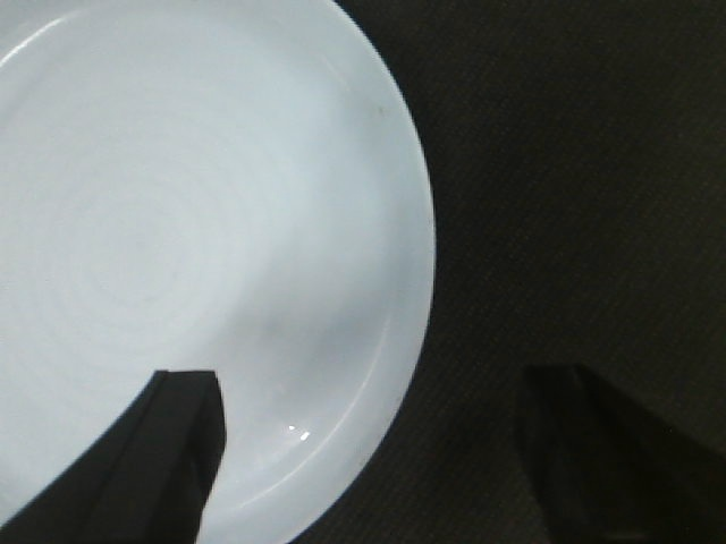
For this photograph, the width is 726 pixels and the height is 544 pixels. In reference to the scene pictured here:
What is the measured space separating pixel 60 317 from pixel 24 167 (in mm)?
48

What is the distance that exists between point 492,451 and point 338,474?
4.4 cm

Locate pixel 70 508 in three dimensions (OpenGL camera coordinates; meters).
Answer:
(-0.036, -0.032, -0.070)

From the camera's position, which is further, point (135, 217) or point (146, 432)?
point (135, 217)

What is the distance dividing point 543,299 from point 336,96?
0.261 feet

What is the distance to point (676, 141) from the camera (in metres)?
0.16

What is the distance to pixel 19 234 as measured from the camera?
17.2 centimetres

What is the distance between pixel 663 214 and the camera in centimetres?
15.5

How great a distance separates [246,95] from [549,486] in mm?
128

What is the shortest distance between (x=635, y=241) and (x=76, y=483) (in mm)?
142

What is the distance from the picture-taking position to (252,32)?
159 mm

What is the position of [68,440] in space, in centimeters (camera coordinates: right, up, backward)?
(-8.5, -5.4, -16.4)

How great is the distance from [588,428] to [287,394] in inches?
3.62

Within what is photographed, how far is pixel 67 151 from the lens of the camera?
17.2 centimetres

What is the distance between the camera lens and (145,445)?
8.2 cm

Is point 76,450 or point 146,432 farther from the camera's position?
point 76,450

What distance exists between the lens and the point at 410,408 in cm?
15.8

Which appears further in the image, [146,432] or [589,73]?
[589,73]

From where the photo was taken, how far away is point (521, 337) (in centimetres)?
15.6

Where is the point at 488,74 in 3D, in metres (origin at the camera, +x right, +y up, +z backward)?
(0.037, 0.053, -0.165)

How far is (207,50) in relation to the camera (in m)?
0.16
